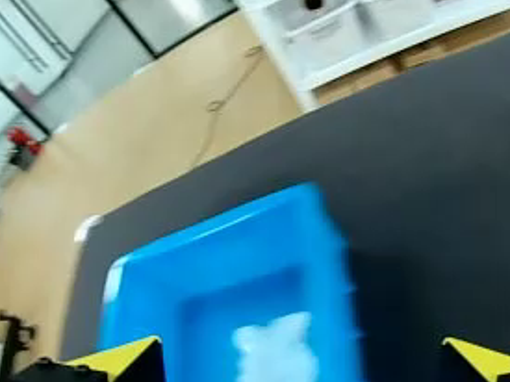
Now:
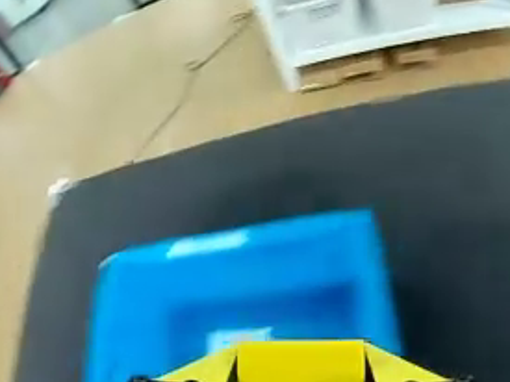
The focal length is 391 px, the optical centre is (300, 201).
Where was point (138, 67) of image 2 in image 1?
[163, 115]
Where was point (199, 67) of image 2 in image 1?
[220, 107]
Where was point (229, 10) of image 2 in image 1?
[240, 46]
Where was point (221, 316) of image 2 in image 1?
[217, 307]
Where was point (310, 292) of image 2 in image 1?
[290, 273]
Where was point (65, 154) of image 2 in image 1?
[105, 208]
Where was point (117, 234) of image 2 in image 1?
hidden
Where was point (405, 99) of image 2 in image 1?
[371, 88]
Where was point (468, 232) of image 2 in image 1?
[434, 196]
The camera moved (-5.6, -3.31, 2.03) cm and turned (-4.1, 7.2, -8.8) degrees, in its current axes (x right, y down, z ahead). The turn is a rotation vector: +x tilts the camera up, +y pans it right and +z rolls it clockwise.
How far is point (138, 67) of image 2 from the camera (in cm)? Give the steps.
Same point in image 1: (163, 115)
Lens distortion: too large to triangulate
Depth by eye ≈ 209.2 cm
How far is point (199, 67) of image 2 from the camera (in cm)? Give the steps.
Same point in image 1: (220, 107)
Lens distortion: too large to triangulate
Depth by eye ≈ 186.8 cm
